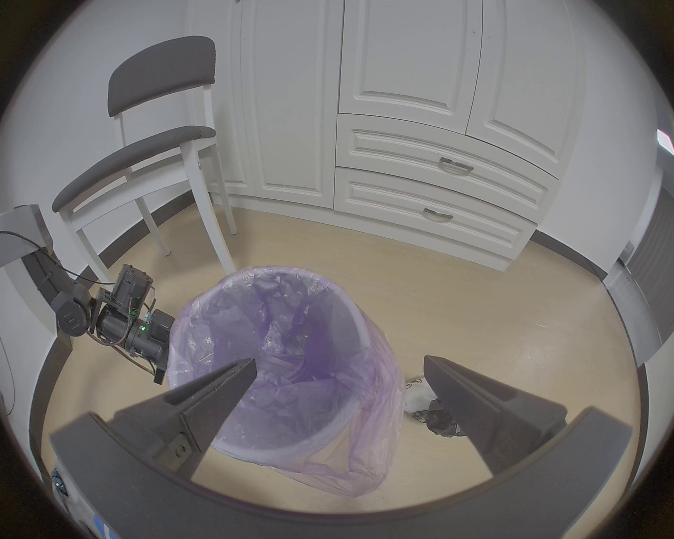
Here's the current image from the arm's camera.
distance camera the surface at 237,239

0.705 metres

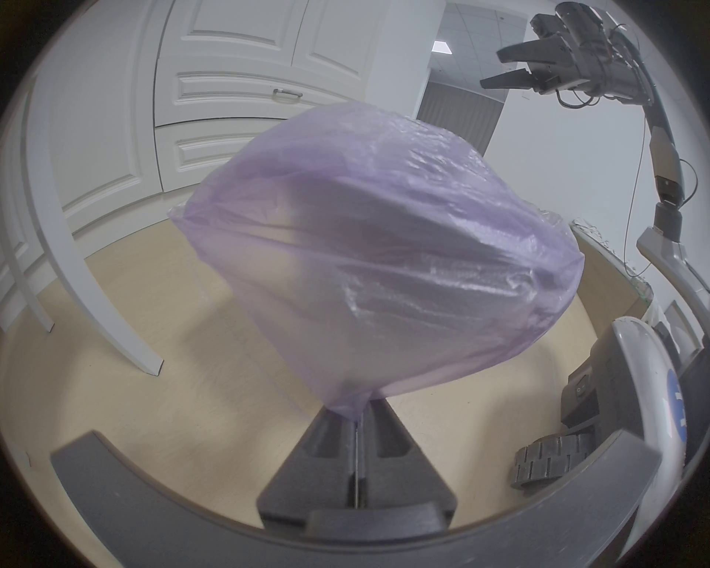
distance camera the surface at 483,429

0.207 metres

